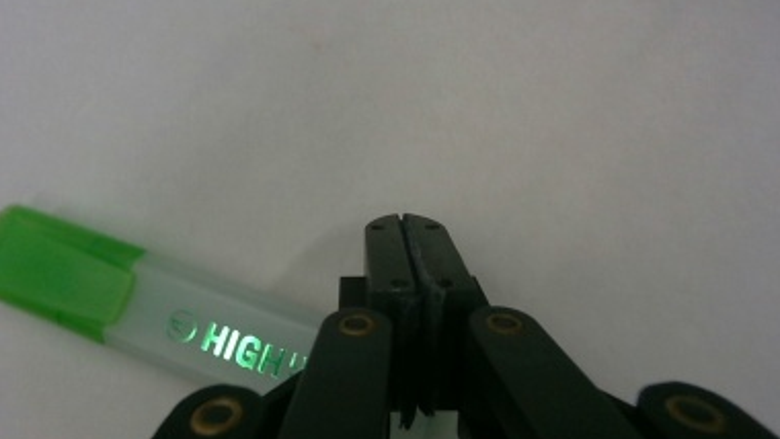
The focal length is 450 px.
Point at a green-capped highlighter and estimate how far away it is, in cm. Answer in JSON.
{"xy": [218, 331], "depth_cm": 12.6}
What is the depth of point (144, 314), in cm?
12.7
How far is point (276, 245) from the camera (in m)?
0.13
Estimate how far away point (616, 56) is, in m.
0.14
